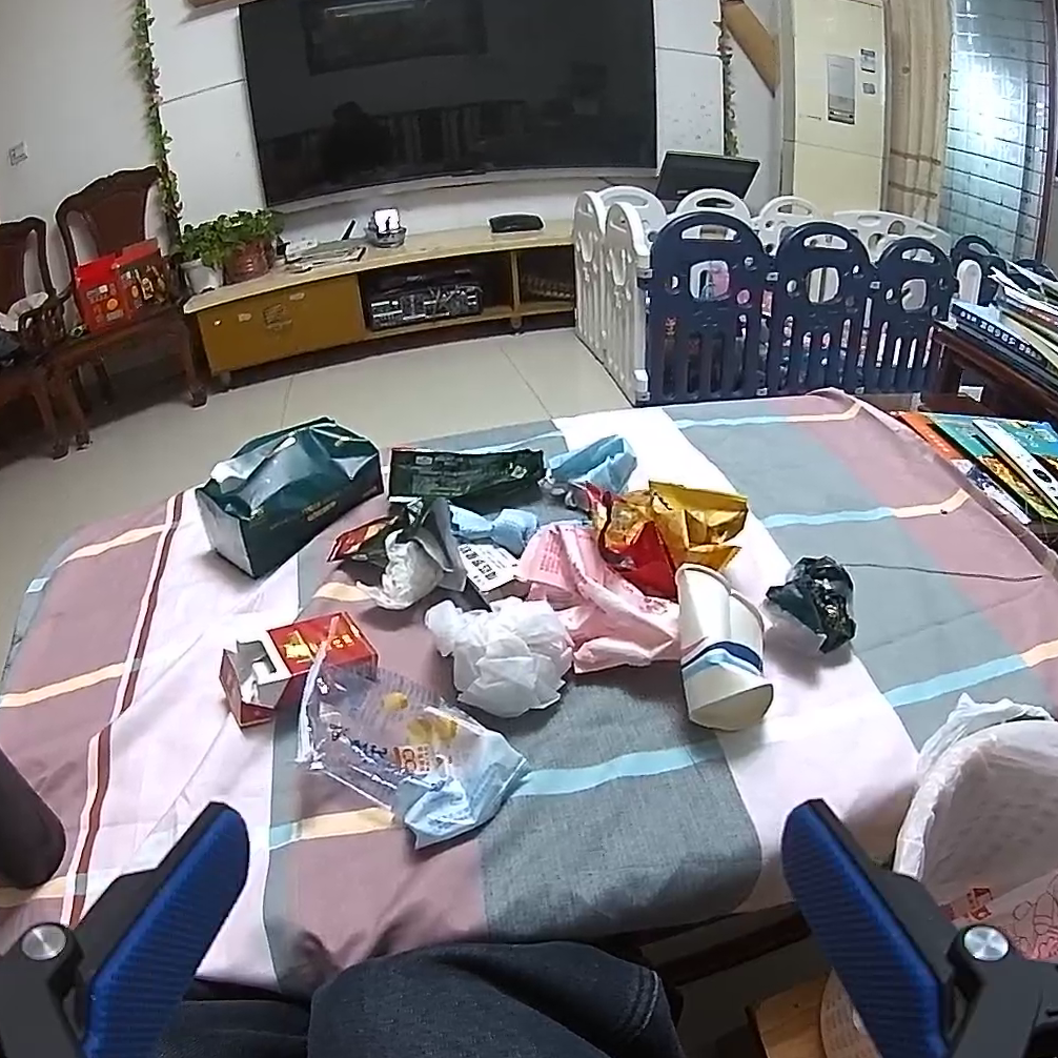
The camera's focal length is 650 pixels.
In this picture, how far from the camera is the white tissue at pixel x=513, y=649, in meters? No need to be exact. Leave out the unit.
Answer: 0.38
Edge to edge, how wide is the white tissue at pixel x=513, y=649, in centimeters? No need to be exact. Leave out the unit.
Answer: 7
